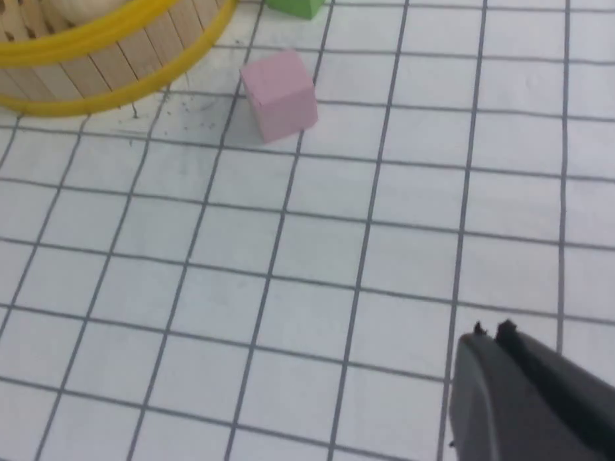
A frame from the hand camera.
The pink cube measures 0.036 meters across.
